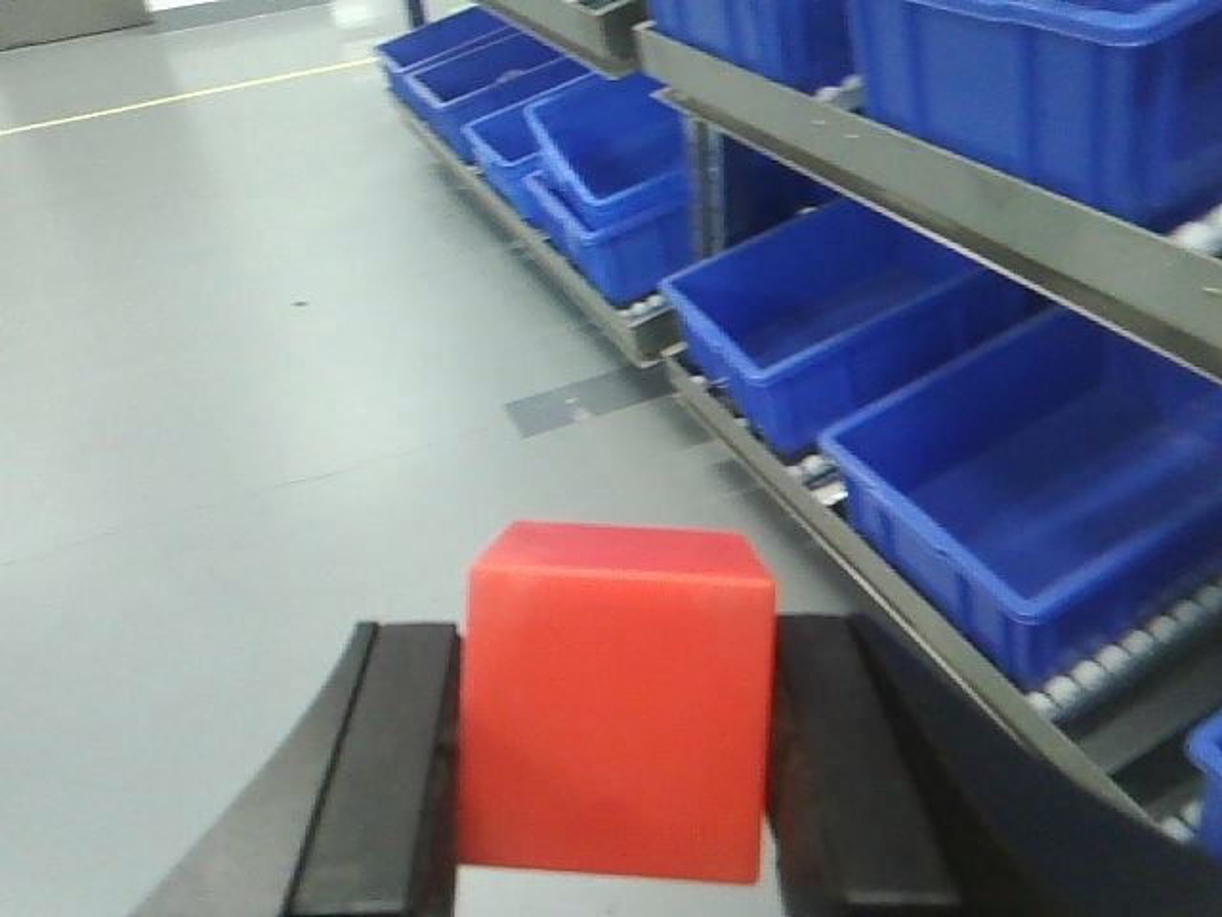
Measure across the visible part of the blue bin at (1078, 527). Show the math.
True size ≈ 36.5 cm
Opposite edges: (977, 353), (1135, 623)
Size in pixels = √((1135 − 977)² + (623 − 353)²) = 313 px
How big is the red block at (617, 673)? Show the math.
True size ≈ 3.9 cm
Opposite edges: (604, 871), (627, 528)
Size in pixels = √((627 − 604)² + (871 − 528)²) = 344 px
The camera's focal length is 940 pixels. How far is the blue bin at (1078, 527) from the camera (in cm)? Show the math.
Depth = focal length × true size / size in pixels = 940 × 36.5 / 313 = 109.6 cm
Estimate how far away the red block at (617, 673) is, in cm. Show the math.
Depth = focal length × true size / size in pixels = 940 × 3.9 / 344 = 10.7 cm
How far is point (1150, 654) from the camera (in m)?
1.03
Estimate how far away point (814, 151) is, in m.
1.00
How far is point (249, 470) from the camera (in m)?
1.80
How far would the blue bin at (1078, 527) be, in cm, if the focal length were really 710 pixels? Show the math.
Depth = focal length × true size / size in pixels = 710 × 36.5 / 313 = 82.8 cm
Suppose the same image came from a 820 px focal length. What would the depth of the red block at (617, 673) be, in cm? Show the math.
Depth = focal length × true size / size in pixels = 820 × 3.9 / 344 = 9.3 cm
